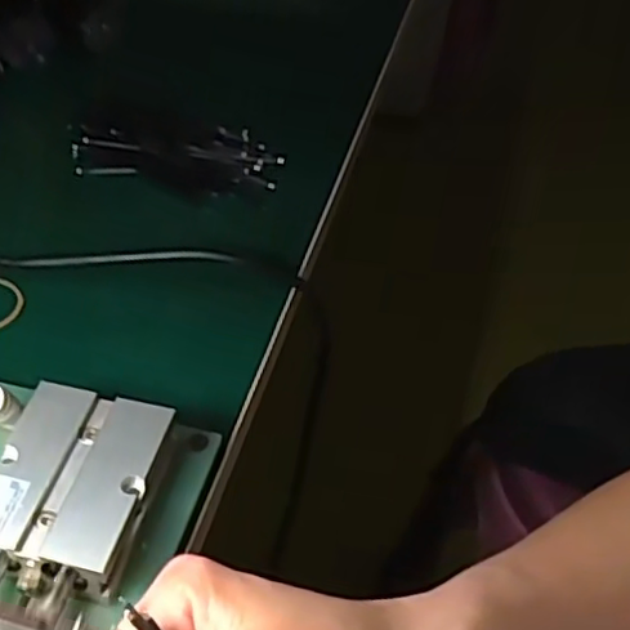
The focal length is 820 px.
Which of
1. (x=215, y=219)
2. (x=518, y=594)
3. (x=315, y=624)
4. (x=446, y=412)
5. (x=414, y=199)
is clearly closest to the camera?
(x=315, y=624)

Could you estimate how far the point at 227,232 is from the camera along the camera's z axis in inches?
17.30

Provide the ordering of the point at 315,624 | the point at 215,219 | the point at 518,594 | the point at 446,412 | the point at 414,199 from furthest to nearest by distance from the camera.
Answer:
the point at 446,412, the point at 414,199, the point at 215,219, the point at 518,594, the point at 315,624

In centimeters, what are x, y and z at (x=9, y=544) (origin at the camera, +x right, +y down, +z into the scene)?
(-9.8, 7.2, 24.3)

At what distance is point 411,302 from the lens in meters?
0.799

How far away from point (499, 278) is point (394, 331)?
100 millimetres

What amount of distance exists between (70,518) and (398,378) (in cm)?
60.5

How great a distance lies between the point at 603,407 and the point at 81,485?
1.877ft

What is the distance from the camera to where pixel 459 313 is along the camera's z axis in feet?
2.659

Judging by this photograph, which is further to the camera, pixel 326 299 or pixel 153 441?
pixel 326 299

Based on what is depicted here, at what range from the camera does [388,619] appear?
0.786 ft

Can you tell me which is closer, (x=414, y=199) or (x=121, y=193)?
(x=121, y=193)

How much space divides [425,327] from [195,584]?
60.3 centimetres

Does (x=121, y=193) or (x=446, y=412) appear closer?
(x=121, y=193)

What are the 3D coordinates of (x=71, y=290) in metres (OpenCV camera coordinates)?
(-0.116, -0.012, 0.386)

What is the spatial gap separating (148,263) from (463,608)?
0.221 m

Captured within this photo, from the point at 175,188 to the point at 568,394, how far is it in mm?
431

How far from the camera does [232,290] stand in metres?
0.391

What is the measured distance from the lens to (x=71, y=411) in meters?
0.289

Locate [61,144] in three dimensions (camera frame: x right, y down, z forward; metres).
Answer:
(-0.145, -0.094, 0.475)

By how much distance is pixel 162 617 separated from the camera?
226 millimetres

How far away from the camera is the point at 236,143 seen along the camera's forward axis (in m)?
0.484

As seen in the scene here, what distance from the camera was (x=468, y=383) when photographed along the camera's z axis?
85.8 cm
